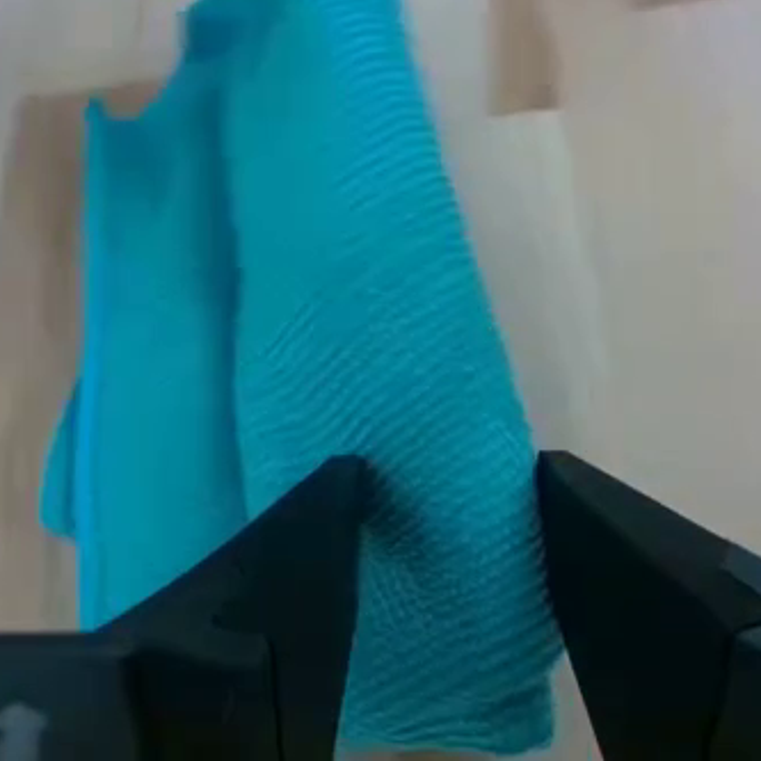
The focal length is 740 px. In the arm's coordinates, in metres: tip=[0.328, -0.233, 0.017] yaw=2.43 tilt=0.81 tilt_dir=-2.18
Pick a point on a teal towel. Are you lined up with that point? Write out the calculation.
Teal towel: at (293, 348)
Where the gripper would land if it went straight down: (442, 486)
Error right in the image ≈ -0.023 m
Error up in the image ≈ 0.020 m
Image right, in the arm's axes = (cos(yaw), sin(yaw)) = (cos(2.43), sin(2.43)) = (-0.757, 0.653)
Image up, in the arm's axes = (-sin(yaw), cos(yaw)) = (-0.653, -0.757)
Move = error right × image right + error up × image up = -0.023 × (-0.757, 0.653) + 0.020 × (-0.653, -0.757) = (0.004, -0.030) m
Goal = tip + move = (0.328, -0.233) + (0.004, -0.030) = (0.332, -0.263) m
Distance to move = √(0.004² + (-0.030)²) = 0.030 m
Lined up (within 0.02 m)? 0.030 ≥ 0.02, so no
